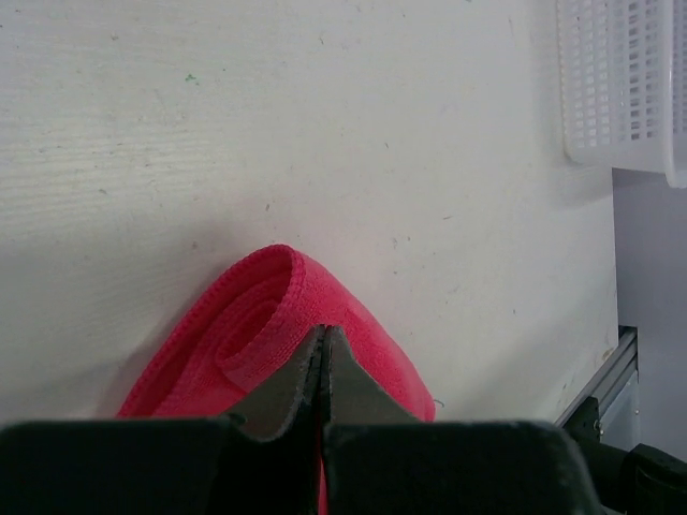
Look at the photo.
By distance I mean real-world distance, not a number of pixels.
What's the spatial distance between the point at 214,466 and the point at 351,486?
approx. 11 mm
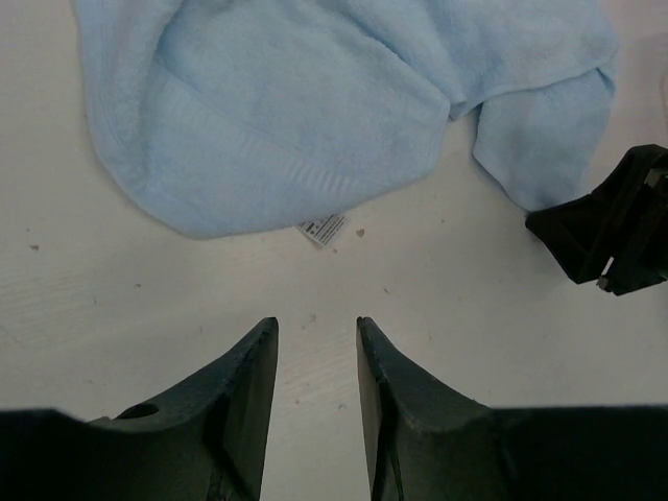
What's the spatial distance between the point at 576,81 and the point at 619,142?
approx. 82 mm
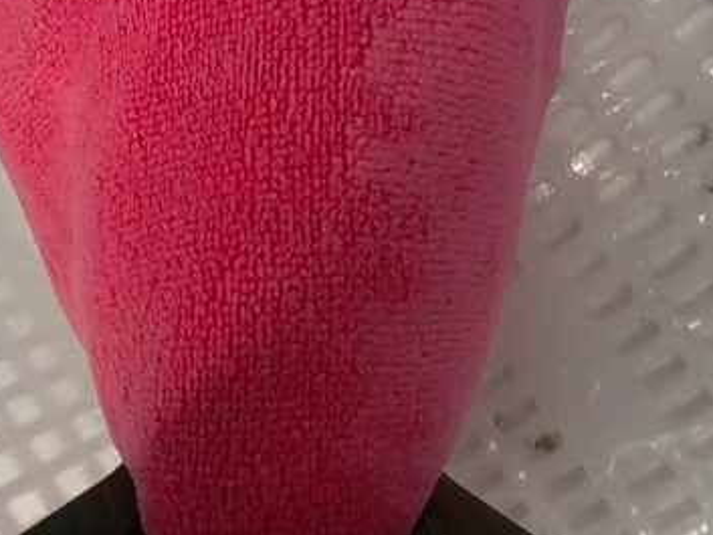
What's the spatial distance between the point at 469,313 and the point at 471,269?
approx. 5 mm
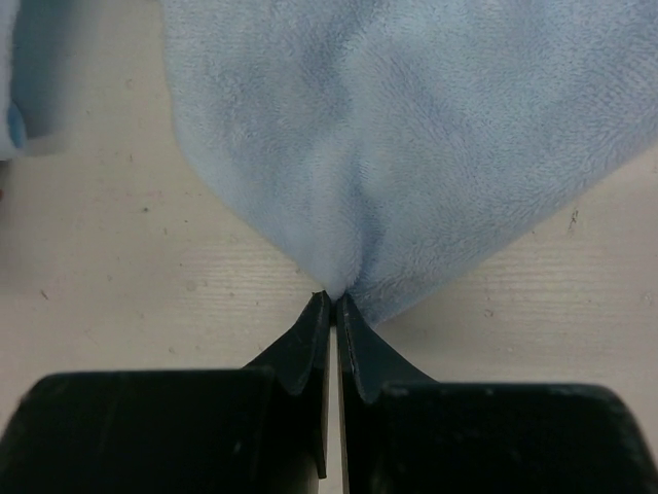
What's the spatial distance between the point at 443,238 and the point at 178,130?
approx. 100 mm
